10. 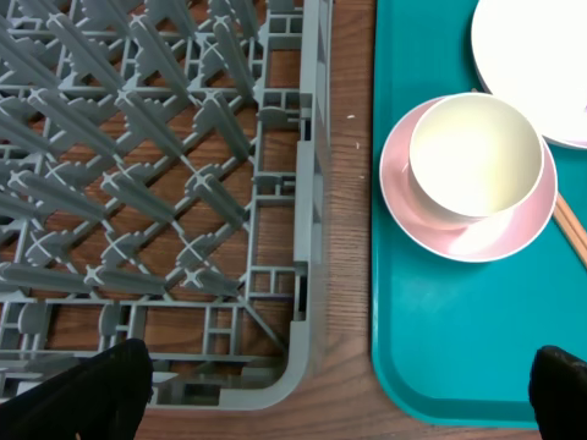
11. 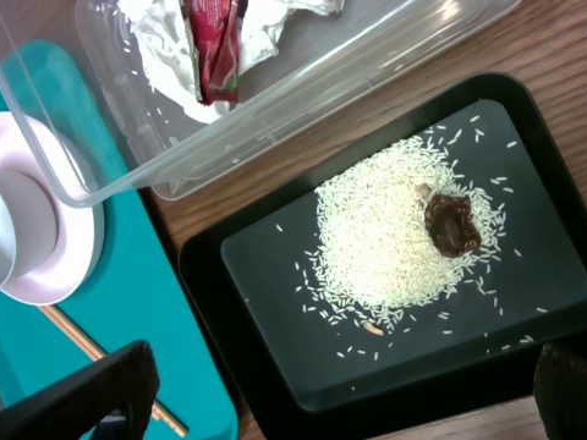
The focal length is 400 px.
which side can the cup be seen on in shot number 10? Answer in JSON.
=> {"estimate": "right"}
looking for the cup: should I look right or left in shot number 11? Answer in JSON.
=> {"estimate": "left"}
